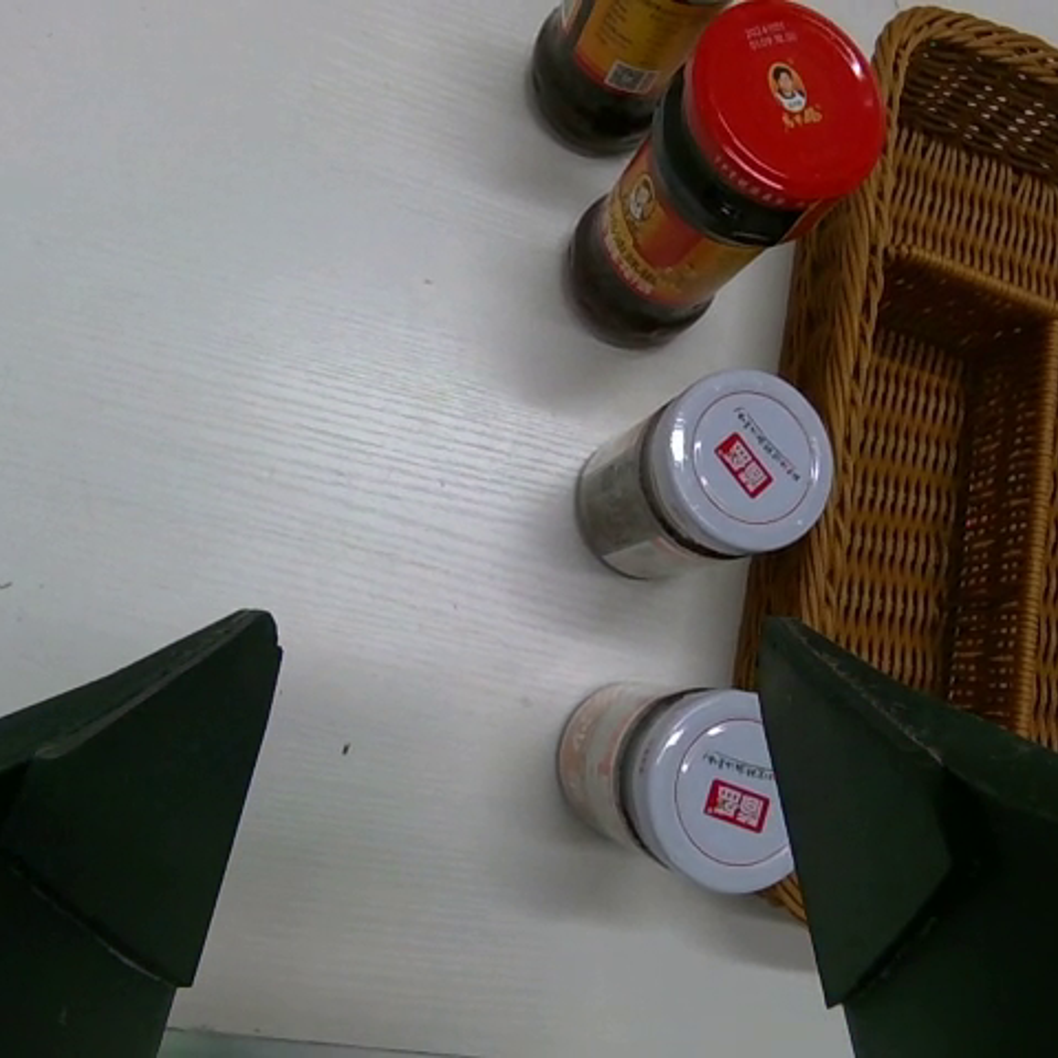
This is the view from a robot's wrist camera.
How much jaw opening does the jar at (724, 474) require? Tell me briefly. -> About 56 mm across.
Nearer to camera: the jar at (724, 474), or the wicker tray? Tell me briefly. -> The jar is the nearer one.
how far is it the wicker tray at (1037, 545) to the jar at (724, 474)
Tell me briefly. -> Around 164 mm.
